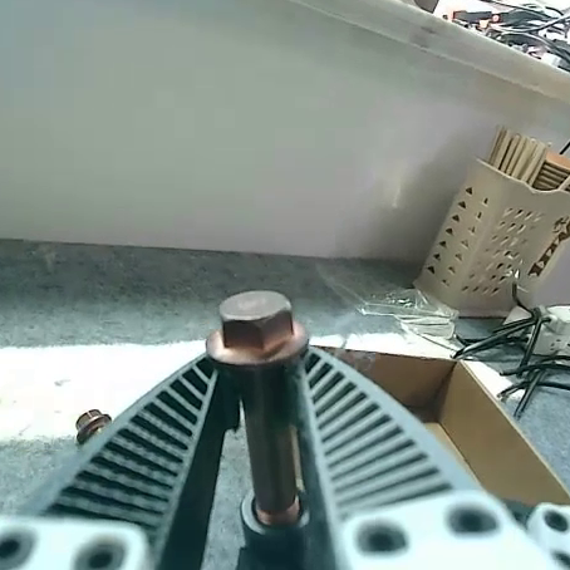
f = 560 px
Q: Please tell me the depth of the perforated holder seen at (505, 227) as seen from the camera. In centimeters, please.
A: approx. 57.6 centimeters
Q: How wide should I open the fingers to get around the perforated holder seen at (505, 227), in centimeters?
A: approx. 12.1 centimeters
